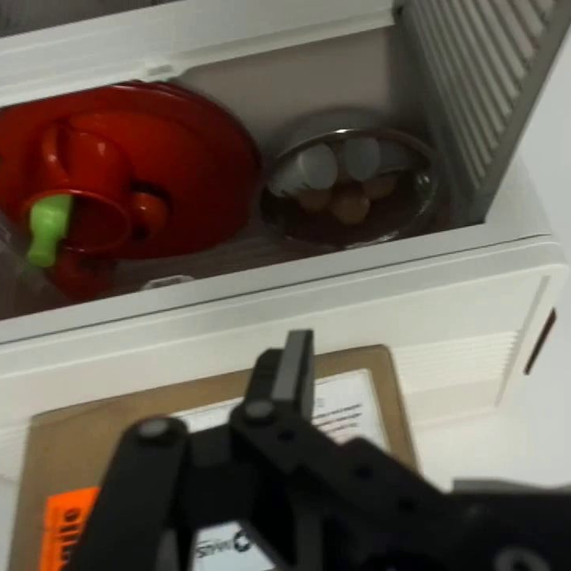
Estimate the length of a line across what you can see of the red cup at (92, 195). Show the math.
Physical span ≈ 13.1 cm
Edge pixels: (39, 180), (168, 218)
Apparent span = sqrt((168 - 39)^2 + (218 - 180)^2) = 134 px
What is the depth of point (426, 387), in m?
0.479
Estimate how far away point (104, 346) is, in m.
0.331
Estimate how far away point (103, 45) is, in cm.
44.3
